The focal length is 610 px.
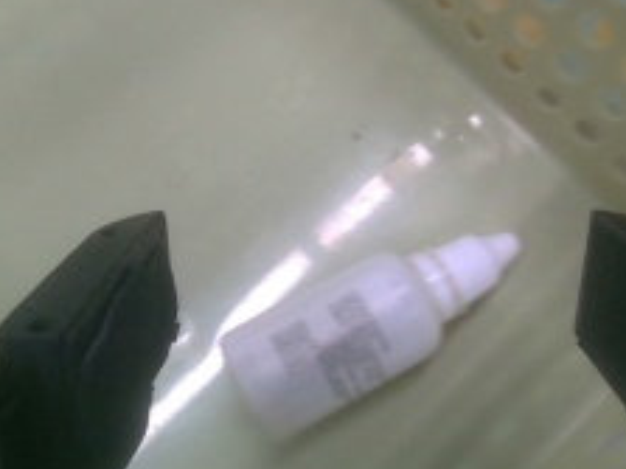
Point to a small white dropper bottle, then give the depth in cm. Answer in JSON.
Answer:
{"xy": [355, 329], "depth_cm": 15.0}

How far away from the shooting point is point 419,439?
0.562 feet

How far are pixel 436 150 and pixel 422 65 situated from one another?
0.101 ft

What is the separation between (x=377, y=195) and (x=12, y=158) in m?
0.12

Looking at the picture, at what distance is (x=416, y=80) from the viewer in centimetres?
20.1

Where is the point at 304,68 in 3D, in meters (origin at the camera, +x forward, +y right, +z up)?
(0.203, -0.003, 0.056)

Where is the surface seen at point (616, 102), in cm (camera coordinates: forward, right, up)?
(15.7, 7.9, 3.4)

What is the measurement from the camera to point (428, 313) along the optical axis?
0.15 metres

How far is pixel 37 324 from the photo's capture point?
7.0 centimetres

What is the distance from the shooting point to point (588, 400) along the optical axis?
0.564 ft

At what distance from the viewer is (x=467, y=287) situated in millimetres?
162

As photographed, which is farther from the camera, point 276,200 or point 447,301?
point 276,200

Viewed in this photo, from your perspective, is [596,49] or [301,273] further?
[301,273]

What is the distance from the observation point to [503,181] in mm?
191

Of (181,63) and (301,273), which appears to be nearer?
(301,273)

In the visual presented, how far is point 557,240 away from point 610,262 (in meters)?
0.11

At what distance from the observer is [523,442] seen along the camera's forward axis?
0.558 ft

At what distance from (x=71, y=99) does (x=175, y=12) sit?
0.154 ft
